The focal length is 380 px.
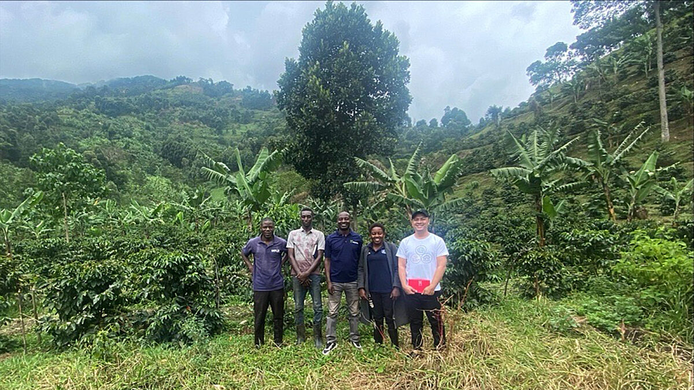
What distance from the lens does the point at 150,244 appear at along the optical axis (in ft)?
33.6

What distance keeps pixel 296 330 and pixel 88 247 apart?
7.08 m

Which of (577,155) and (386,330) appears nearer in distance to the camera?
(386,330)

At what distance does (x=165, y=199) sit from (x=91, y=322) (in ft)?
73.9

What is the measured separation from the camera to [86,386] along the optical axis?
3.14 metres

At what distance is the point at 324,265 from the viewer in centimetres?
419

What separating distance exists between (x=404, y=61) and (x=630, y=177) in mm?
6619

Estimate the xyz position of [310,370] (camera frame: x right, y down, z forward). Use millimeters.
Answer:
(-329, 1571, 3395)

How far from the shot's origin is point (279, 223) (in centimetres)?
532

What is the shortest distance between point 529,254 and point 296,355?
3894mm

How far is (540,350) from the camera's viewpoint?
3350 mm

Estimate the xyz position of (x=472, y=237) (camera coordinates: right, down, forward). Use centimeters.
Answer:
(187, 63, 566)

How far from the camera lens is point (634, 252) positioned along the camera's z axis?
13.2 feet

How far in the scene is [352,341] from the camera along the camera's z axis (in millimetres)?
4008

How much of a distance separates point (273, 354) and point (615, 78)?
38.6 metres

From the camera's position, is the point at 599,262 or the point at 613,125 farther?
the point at 613,125

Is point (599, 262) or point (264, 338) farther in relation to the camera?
point (599, 262)

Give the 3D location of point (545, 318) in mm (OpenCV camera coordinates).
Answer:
(2278, 1413, 4344)

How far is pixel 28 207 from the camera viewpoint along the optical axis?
31.7ft

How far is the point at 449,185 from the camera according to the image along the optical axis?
7031 mm

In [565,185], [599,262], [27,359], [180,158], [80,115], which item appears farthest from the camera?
[80,115]

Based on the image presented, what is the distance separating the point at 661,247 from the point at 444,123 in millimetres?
63688

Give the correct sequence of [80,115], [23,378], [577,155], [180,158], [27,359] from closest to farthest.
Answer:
[23,378] → [27,359] → [577,155] → [180,158] → [80,115]
